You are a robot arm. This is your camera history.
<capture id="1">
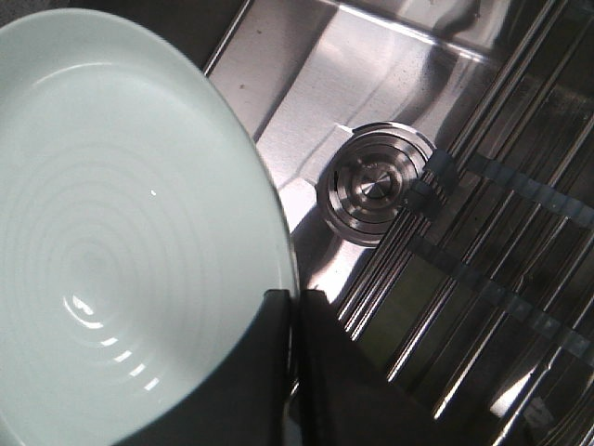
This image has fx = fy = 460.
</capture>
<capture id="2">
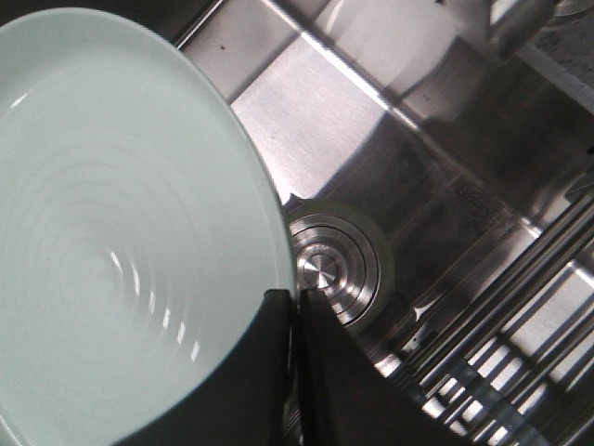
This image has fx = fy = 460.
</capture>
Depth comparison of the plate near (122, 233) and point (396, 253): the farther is point (396, 253).
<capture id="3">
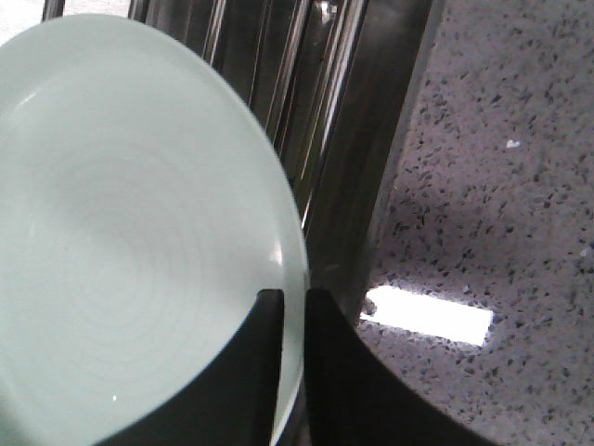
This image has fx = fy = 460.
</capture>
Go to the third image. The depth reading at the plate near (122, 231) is 0.15 metres.
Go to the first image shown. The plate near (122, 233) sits 0.16 metres from the camera.
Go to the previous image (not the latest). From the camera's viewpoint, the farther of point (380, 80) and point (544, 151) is point (380, 80).
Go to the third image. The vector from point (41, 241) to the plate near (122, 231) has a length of 0.03 metres.
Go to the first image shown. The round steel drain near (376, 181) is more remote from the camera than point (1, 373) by 0.31 metres.
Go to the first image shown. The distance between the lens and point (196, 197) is 0.14 metres.
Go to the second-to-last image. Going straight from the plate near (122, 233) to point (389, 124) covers 0.34 metres.
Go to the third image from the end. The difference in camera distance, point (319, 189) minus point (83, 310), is 0.34 metres.
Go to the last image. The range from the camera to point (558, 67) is 0.15 metres.
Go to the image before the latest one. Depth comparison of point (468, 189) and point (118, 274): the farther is point (468, 189).
